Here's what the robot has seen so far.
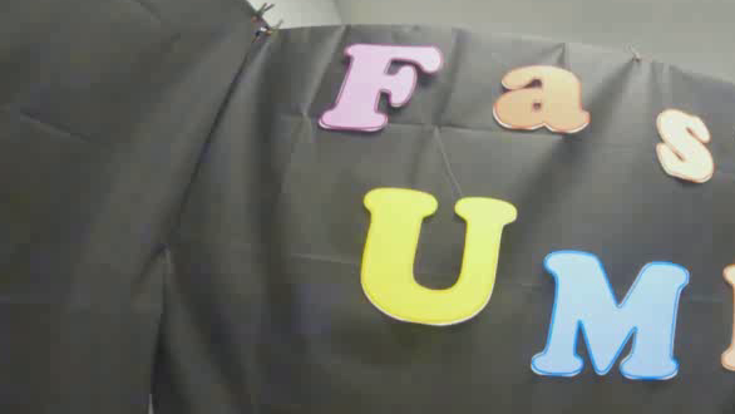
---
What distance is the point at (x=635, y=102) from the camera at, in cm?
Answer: 90.7
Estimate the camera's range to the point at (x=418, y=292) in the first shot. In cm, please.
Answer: 89.0
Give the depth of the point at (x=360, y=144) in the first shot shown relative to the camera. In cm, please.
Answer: 103.4
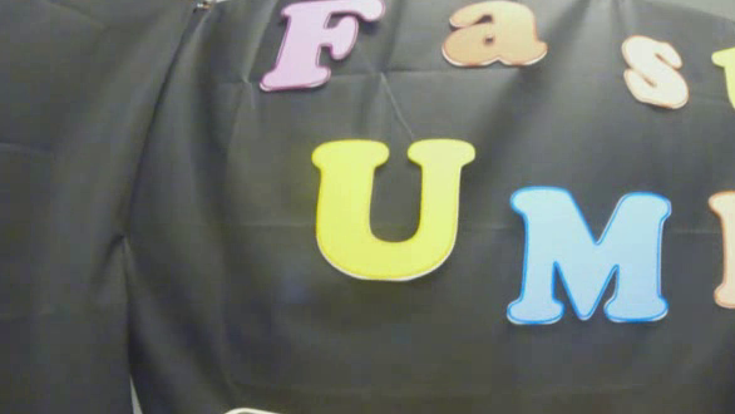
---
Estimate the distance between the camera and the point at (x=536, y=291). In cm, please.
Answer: 77.9
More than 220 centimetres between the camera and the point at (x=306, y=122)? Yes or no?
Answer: No.
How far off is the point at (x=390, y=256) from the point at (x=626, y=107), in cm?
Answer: 68.8
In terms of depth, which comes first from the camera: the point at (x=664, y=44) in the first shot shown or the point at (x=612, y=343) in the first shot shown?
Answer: point at (x=612, y=343) in the first shot shown
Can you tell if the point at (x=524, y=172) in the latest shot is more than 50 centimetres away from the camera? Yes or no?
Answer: Yes.
